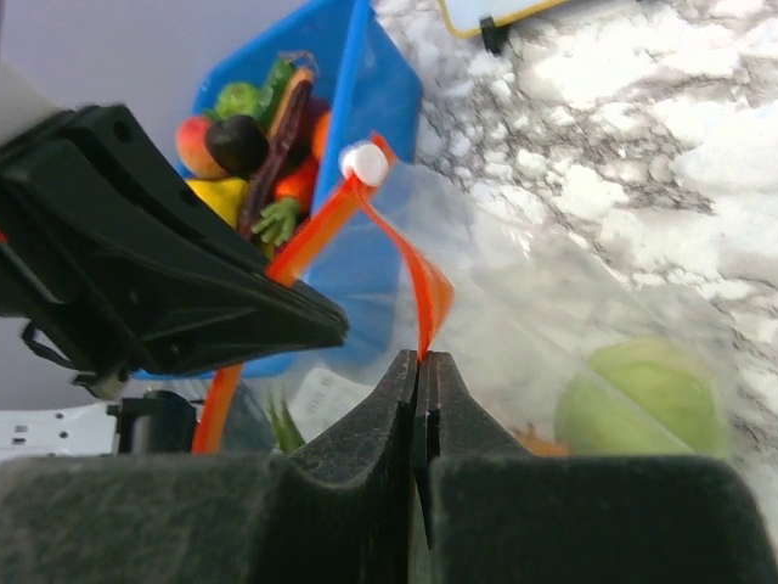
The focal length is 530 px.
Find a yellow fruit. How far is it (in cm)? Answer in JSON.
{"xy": [220, 194], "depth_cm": 52.9}
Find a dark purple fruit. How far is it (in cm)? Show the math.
Position in the image: (235, 136)
Edge pixels: (215, 160), (262, 129)
Apparent span = sqrt((262 - 215)^2 + (160 - 129)^2) = 56 px
True span: about 5.9 cm
Depth = focal length * true span / apparent span = 530 * 5.9 / 56 = 55.8 cm
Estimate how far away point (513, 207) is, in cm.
46.3
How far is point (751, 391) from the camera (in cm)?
31.1
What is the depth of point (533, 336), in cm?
41.3
